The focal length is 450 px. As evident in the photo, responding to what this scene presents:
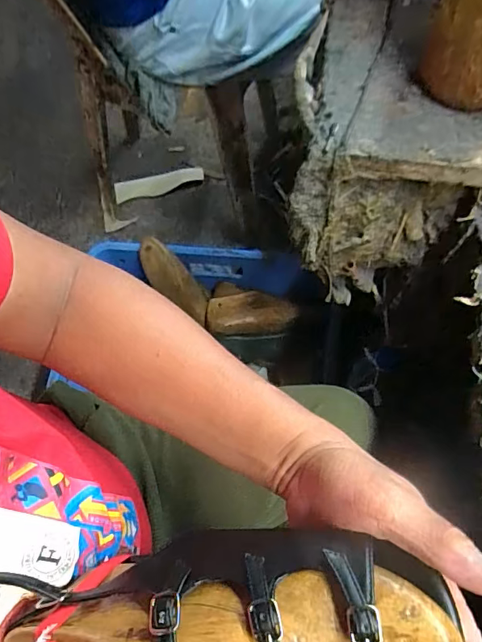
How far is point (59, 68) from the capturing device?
5.480ft

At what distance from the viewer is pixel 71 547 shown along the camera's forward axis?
0.274 m

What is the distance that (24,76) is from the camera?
1671mm

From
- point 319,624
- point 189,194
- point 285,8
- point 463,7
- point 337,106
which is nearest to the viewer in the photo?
point 319,624

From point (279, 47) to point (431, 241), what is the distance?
54.0 cm

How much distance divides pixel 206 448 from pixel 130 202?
1163mm

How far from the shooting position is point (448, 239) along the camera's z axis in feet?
1.602

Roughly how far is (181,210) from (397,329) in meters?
0.890

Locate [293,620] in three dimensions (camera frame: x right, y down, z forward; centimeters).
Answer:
(2.5, 14.6, 19.0)

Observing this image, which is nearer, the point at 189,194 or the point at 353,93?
the point at 353,93

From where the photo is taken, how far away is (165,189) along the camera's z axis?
1373mm

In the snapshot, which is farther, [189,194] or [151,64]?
[189,194]

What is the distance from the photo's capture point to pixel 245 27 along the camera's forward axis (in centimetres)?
86.2

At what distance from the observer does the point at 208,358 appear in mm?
307

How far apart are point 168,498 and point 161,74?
776 mm

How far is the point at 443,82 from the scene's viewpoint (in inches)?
16.89

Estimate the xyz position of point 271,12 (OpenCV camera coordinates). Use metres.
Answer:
(0.049, -0.469, 0.869)

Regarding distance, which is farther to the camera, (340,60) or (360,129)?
(340,60)

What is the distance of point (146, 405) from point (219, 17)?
2.397 ft

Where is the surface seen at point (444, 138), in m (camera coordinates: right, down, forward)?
(0.170, -0.141, 0.424)

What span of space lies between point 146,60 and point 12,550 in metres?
0.880

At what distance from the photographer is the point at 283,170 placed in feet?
4.494

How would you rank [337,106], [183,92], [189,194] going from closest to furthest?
[337,106]
[183,92]
[189,194]
